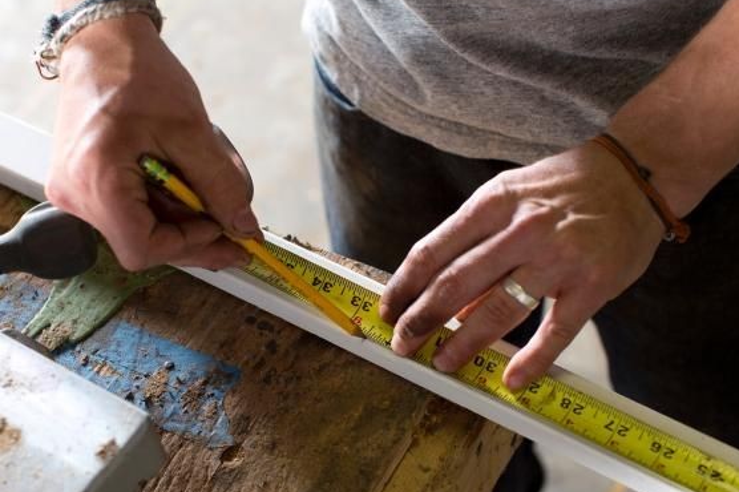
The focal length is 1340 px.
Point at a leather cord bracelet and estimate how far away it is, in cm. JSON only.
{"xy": [647, 188], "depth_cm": 71.5}
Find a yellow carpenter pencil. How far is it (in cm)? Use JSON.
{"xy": [249, 245], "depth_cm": 71.9}
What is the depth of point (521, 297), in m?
0.692
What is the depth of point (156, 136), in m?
0.693
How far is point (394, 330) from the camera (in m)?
0.704
